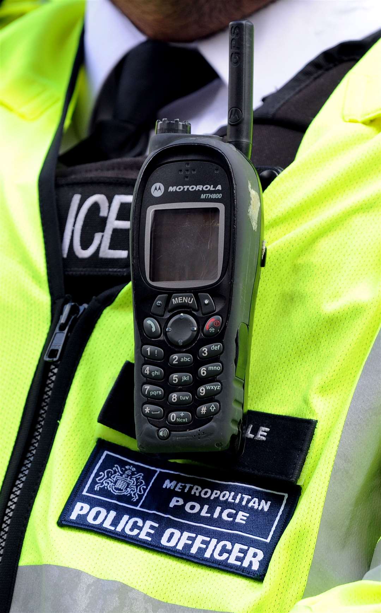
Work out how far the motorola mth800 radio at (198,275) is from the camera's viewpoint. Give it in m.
0.448 m

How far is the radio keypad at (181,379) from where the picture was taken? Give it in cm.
44.1 cm

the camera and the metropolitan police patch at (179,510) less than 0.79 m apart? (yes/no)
yes

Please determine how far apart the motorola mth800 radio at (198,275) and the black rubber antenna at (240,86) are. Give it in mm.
91 mm

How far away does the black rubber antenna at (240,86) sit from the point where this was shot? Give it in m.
0.463 m

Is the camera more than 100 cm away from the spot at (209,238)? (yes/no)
no

